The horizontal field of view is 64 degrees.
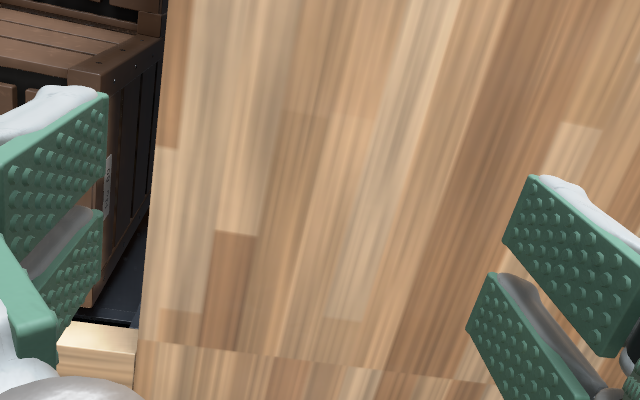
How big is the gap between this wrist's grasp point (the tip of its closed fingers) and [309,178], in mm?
323

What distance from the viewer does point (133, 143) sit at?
0.62 meters

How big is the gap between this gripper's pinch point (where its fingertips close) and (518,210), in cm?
5.4

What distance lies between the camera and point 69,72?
449mm

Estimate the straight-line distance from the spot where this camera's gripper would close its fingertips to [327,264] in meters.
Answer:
0.36

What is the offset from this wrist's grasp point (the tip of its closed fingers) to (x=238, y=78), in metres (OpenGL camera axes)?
(-0.064, 0.107, -0.282)

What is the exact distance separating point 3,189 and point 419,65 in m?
0.38

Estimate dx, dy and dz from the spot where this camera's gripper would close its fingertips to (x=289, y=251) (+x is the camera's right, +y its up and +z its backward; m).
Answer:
(-0.027, -0.040, -0.352)

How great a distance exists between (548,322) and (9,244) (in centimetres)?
11.5

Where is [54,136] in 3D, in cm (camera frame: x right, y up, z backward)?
(-4.7, 1.1, -9.0)

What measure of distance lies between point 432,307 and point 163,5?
49.8 centimetres

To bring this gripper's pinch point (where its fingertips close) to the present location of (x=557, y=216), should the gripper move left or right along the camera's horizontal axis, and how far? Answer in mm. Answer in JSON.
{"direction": "right", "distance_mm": 56}

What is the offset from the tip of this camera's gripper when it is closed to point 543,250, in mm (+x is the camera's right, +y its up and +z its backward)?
(54, -3, 10)

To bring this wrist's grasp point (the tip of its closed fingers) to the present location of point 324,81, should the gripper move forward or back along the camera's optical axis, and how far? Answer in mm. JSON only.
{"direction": "forward", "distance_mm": 287}

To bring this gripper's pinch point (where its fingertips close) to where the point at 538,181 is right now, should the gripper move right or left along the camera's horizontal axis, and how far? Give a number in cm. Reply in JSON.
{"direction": "right", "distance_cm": 5.6}

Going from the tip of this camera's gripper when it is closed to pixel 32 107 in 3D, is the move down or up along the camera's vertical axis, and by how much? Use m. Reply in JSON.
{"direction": "up", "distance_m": 0.026}

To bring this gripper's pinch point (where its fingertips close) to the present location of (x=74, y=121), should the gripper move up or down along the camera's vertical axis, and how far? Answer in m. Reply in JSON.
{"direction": "up", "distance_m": 0.024}

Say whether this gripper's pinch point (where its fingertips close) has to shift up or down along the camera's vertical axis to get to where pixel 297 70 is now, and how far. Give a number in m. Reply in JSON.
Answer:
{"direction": "up", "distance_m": 0.113}

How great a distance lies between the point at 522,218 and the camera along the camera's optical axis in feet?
0.42

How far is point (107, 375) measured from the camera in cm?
52.9
